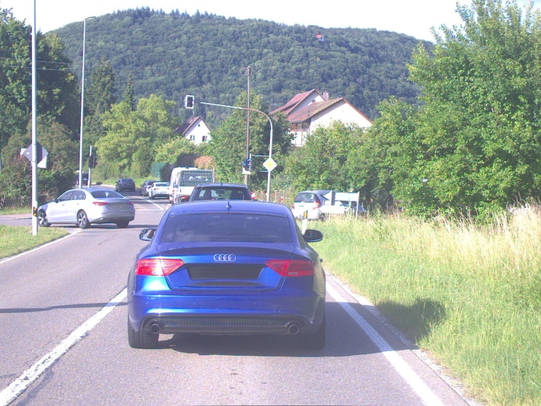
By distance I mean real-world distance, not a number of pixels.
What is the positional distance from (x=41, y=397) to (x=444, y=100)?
25.2m

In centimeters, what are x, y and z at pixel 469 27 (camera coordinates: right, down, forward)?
(518, -453, 3019)

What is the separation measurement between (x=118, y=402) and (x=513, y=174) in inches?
851

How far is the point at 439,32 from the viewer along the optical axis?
30875 mm

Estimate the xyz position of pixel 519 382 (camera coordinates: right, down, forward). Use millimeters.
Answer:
(1796, 1287, 8368)

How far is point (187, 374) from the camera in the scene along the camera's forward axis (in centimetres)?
943

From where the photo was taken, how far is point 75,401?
8225mm

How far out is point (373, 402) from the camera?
8.24 meters

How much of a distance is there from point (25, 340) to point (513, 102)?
20538mm

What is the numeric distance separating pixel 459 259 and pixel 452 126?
8.79 meters

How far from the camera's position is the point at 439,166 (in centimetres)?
3025

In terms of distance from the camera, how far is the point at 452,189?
2912 centimetres

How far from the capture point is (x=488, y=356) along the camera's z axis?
941 centimetres

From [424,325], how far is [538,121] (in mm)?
18213

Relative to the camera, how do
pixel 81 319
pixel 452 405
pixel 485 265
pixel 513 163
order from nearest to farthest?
pixel 452 405 → pixel 81 319 → pixel 485 265 → pixel 513 163

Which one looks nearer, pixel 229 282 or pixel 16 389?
pixel 16 389

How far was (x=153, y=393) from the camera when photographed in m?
8.49

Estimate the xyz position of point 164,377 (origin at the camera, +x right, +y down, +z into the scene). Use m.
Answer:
(-0.85, 1.39, 9.28)

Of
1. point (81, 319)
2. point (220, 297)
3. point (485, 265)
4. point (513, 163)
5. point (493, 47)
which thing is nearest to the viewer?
point (220, 297)

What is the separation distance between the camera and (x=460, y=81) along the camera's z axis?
30.7m

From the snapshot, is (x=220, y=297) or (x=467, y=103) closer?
(x=220, y=297)

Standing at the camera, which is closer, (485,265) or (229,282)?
(229,282)

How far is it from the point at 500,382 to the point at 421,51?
24.1 meters
